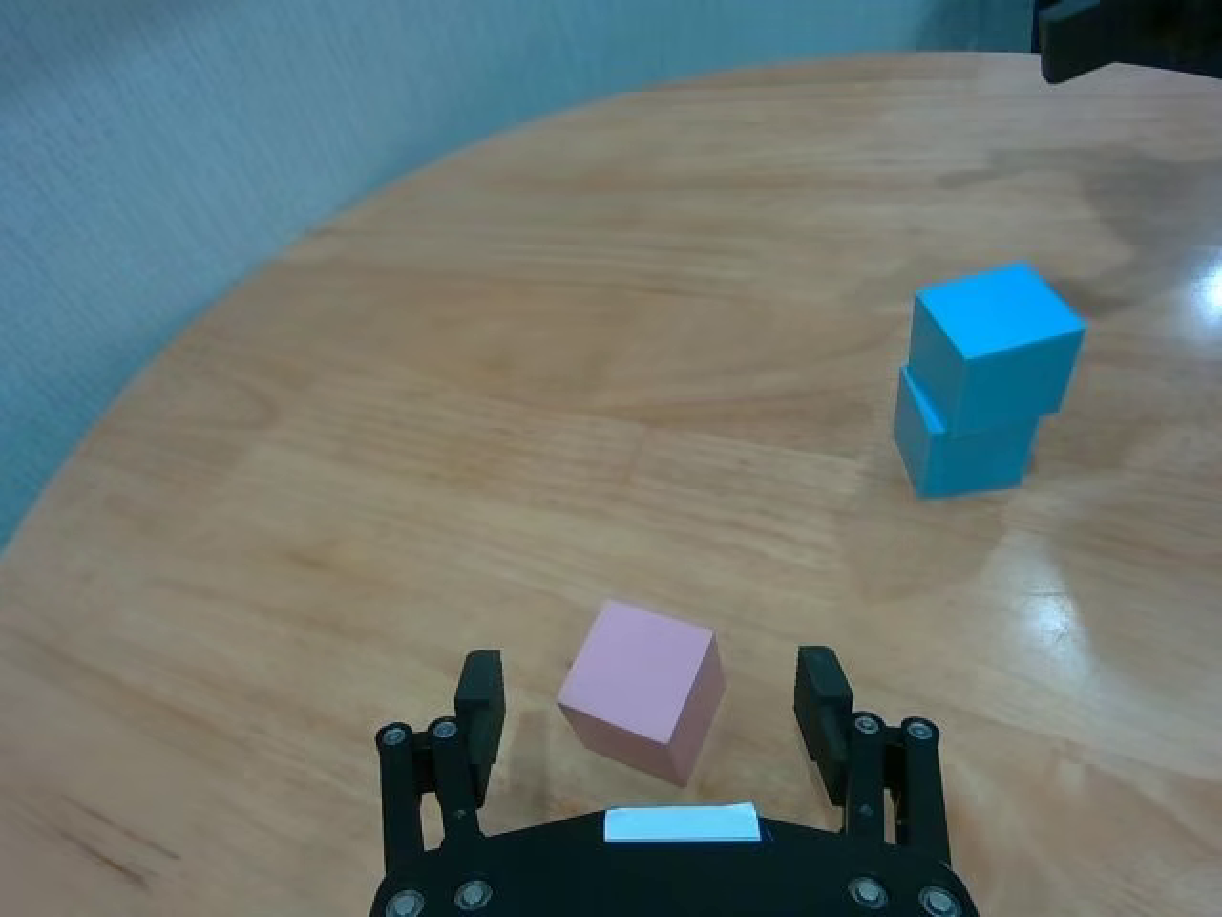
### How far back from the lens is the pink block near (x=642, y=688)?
17.6 centimeters

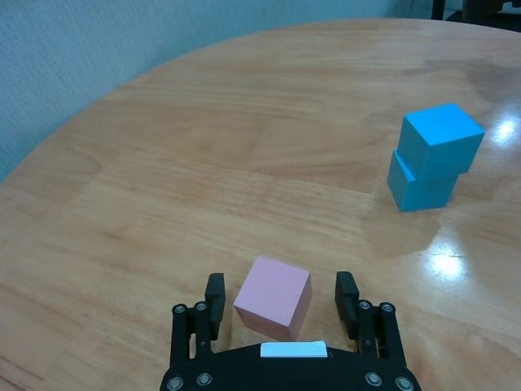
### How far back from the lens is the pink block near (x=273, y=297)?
15.6 centimeters

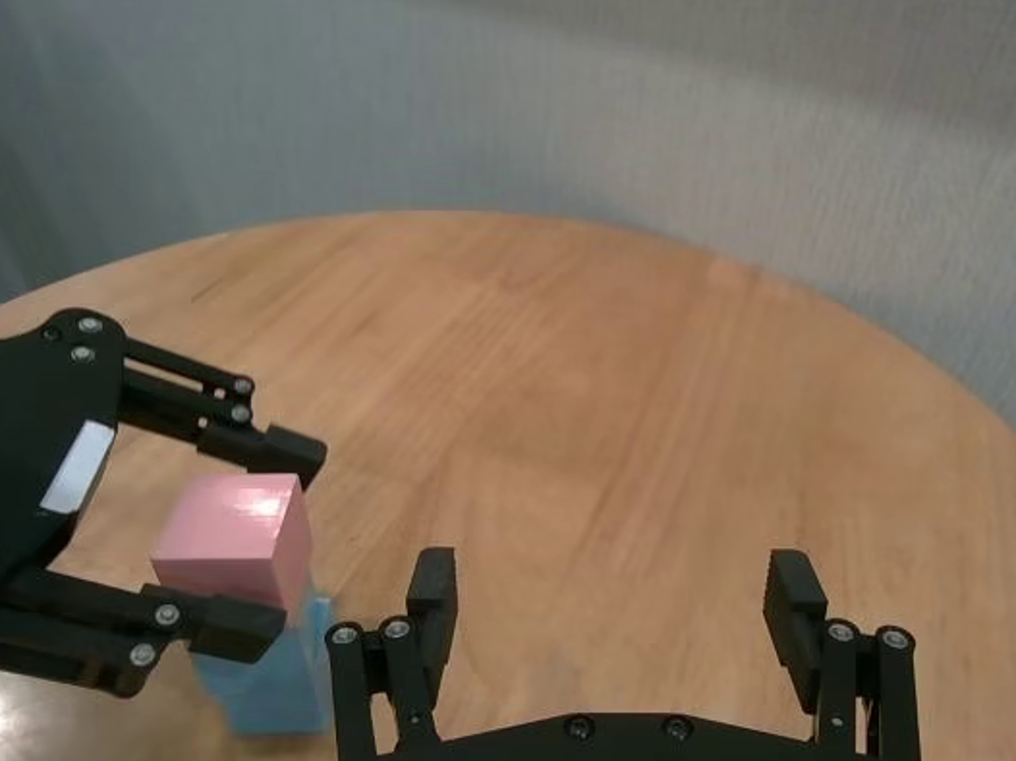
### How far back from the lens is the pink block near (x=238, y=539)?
19.3 centimeters

